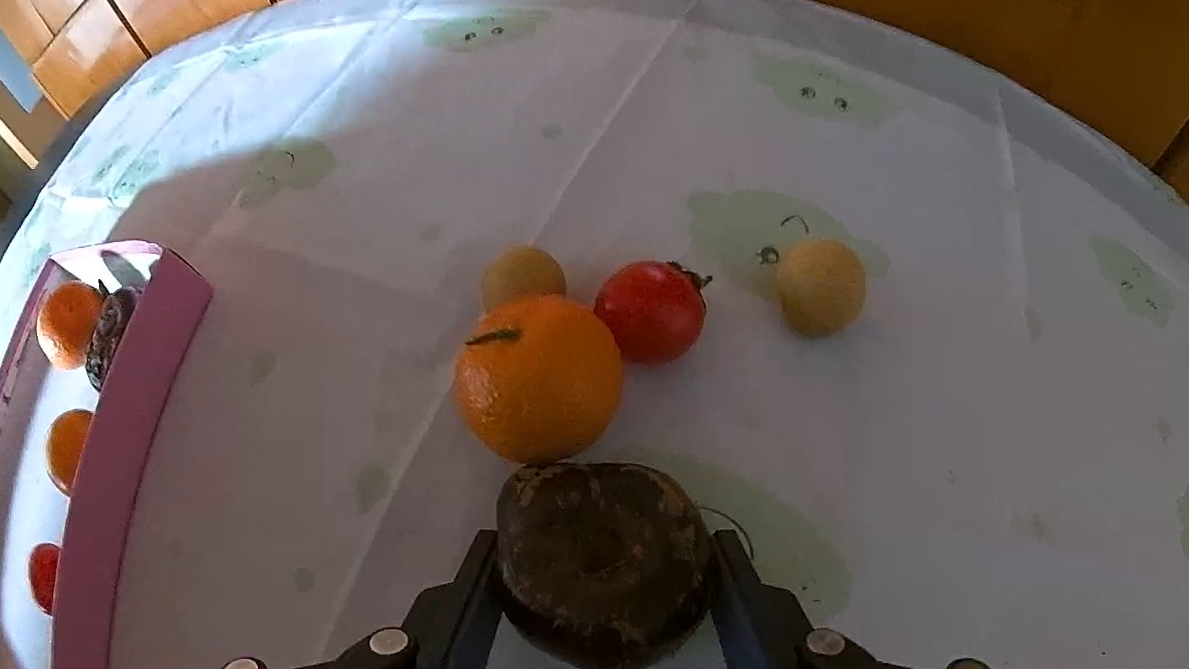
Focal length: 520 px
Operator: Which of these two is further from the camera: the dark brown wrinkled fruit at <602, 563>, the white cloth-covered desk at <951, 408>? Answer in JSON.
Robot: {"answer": "white cloth-covered desk"}
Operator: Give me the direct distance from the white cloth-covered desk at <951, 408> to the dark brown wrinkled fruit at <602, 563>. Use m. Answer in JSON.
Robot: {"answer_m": 0.113}
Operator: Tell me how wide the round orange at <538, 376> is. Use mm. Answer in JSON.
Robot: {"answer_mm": 38}
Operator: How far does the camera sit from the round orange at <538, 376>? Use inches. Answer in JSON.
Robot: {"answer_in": 4.2}
